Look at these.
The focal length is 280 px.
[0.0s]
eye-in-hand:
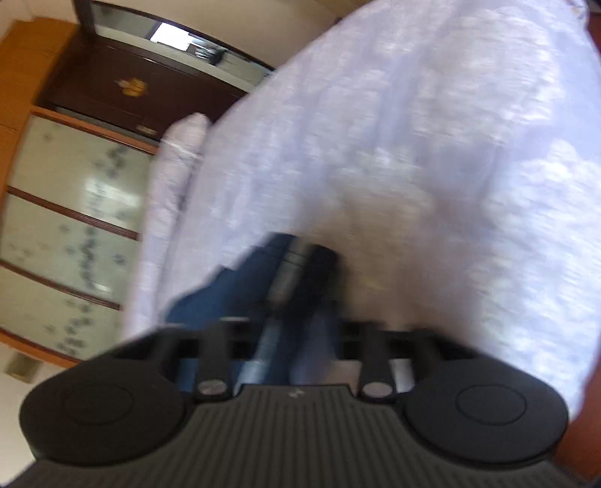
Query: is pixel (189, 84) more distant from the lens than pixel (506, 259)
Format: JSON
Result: {"value": true}
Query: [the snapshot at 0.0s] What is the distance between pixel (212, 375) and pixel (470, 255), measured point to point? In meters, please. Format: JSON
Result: {"value_m": 0.093}
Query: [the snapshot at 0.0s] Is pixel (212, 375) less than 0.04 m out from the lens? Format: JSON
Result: {"value": false}
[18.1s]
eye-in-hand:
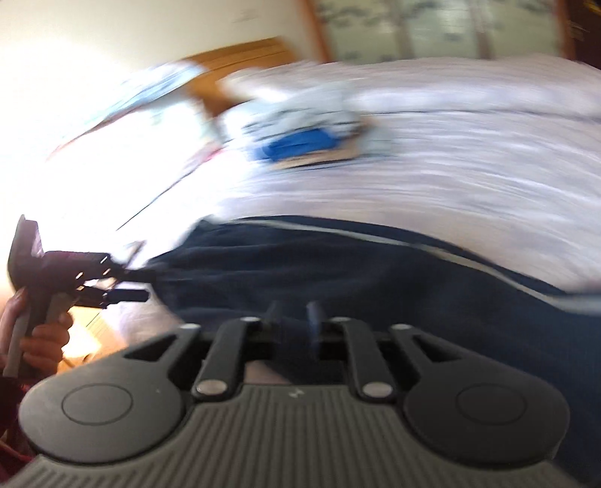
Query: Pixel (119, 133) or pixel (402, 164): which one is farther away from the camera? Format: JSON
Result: {"value": "pixel (119, 133)"}
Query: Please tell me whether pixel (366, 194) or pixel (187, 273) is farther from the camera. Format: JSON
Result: {"value": "pixel (366, 194)"}
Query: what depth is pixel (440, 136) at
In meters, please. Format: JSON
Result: {"value_m": 0.565}
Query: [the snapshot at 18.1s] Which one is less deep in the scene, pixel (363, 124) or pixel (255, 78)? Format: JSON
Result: {"value": "pixel (363, 124)"}
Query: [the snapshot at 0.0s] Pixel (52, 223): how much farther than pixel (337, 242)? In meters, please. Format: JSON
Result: {"value_m": 1.511}
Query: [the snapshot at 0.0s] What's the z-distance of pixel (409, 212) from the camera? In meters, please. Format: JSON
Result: {"value_m": 0.120}
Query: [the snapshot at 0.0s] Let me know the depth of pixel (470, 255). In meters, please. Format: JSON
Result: {"value_m": 0.088}
